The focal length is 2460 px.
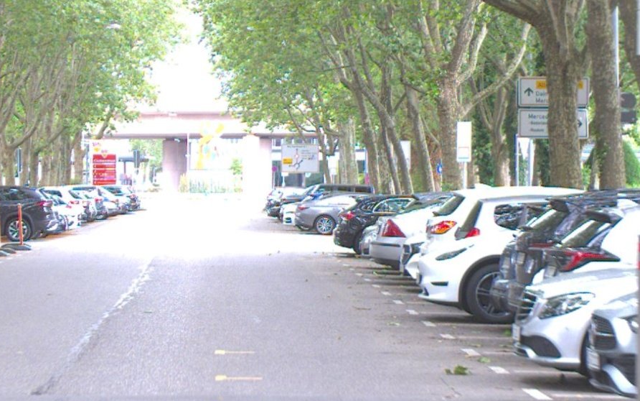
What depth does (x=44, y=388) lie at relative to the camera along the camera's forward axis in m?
19.0

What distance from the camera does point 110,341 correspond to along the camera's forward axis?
2466 centimetres

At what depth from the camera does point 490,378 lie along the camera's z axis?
20.3 metres

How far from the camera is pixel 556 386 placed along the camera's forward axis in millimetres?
19778

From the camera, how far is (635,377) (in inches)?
656

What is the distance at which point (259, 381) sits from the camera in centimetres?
1975
